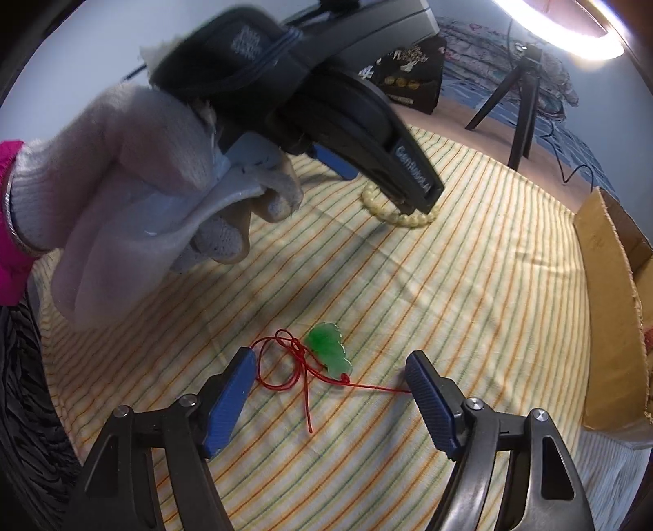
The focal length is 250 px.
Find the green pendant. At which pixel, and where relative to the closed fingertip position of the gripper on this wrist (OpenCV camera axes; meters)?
(329, 347), offset (-0.001, -0.004, -0.005)

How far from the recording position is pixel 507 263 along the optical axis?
6.06 inches

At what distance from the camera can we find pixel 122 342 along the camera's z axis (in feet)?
0.410

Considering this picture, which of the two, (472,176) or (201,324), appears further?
(472,176)

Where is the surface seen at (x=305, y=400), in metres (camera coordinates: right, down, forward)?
(-0.011, 0.056, 0.112)

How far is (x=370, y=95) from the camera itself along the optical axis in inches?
2.41

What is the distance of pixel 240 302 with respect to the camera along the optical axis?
0.459 ft

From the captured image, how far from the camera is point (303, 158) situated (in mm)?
216

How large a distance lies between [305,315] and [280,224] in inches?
2.79

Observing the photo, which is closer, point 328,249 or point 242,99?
point 242,99

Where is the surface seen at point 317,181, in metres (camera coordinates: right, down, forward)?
(-0.009, -0.085, 0.196)

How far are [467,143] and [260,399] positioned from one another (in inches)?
14.42

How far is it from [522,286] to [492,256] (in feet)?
0.109

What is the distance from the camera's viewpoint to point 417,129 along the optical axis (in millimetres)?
257

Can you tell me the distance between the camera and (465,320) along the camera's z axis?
132mm

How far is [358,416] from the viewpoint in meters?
0.109

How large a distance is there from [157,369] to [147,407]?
2.5cm

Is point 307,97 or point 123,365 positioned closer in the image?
point 307,97
